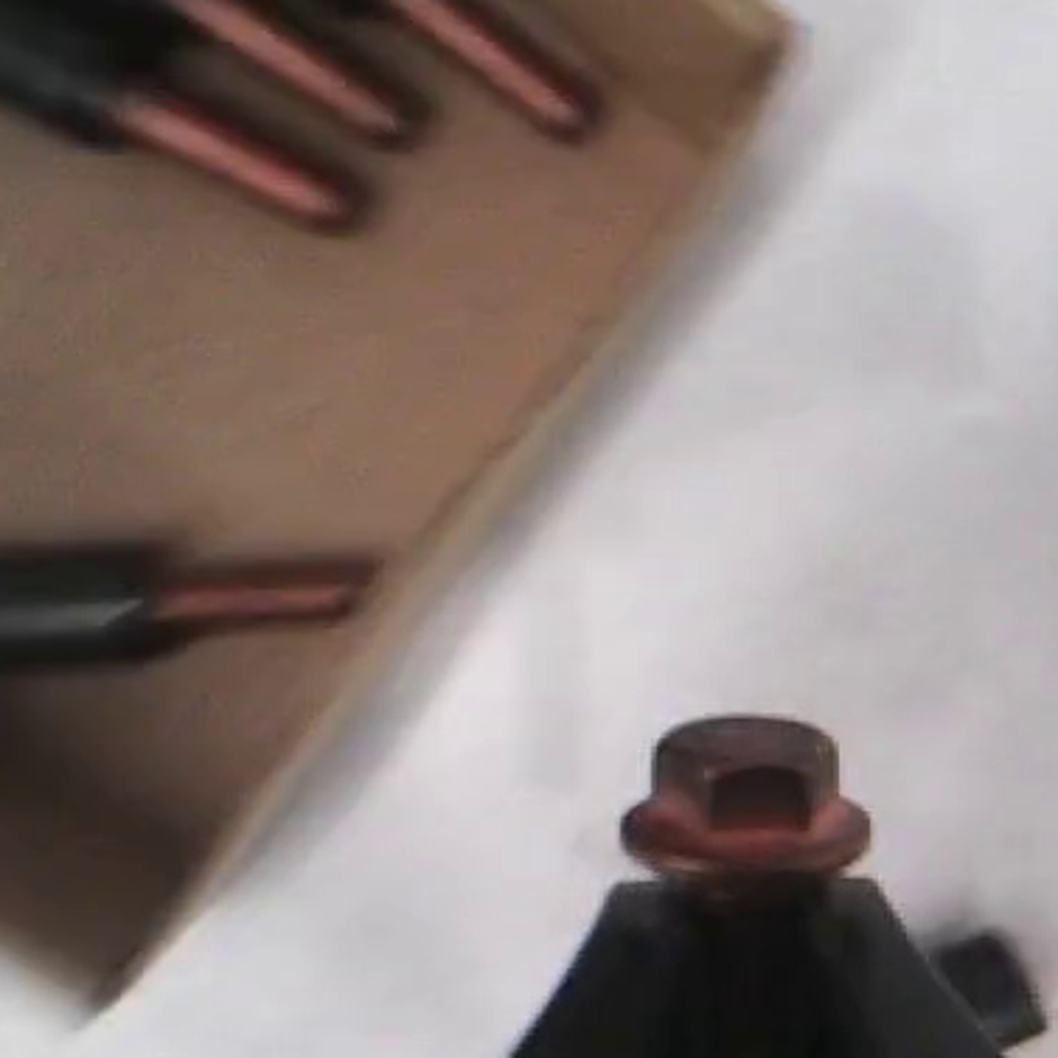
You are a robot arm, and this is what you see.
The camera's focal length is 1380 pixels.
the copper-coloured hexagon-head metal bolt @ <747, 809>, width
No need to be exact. approx. 16 mm
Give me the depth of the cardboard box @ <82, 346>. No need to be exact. approx. 226 mm
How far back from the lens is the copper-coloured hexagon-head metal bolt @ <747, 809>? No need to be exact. approx. 103 mm
